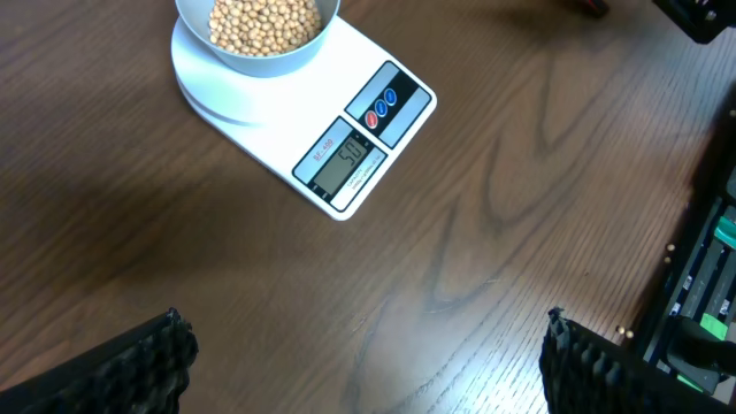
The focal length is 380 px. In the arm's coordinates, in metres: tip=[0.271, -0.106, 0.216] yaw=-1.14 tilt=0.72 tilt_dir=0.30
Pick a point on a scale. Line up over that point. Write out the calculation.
Scale: pixel (326, 121)
Spot straight below the gripper: (339, 314)
Error right in the picture ≈ -0.018 m
Error up in the picture ≈ 0.162 m
Picture right, in the arm's axes = (cos(yaw), sin(yaw)) = (cos(-1.14), sin(-1.14)) = (0.418, -0.909)
Picture up, in the arm's axes = (-sin(yaw), cos(yaw)) = (0.909, 0.418)
Move = error right * picture right + error up * picture up = -0.018 * (0.418, -0.909) + 0.162 * (0.909, 0.418) = (0.140, 0.084) m
Target = tip + move = (0.271, -0.106) + (0.140, 0.084) = (0.411, -0.022) m
Length of the move = sqrt(0.140^2 + 0.084^2) = 0.163 m
Already lined up (within 0.02 m)? 0.163 >= 0.02, so no
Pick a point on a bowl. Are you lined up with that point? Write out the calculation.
Bowl: pixel (269, 67)
Spot straight below the gripper: (339, 314)
Error right in the picture ≈ -0.061 m
Error up in the picture ≈ 0.181 m
Picture right, in the arm's axes = (cos(yaw), sin(yaw)) = (cos(-1.14), sin(-1.14)) = (0.418, -0.909)
Picture up, in the arm's axes = (-sin(yaw), cos(yaw)) = (0.909, 0.418)
Move = error right * picture right + error up * picture up = -0.061 * (0.418, -0.909) + 0.181 * (0.909, 0.418) = (0.139, 0.131) m
Target = tip + move = (0.271, -0.106) + (0.139, 0.131) = (0.410, 0.025) m
Length of the move = sqrt(0.139^2 + 0.131^2) = 0.191 m
Lined up (within 0.02 m)? 0.191 >= 0.02, so no
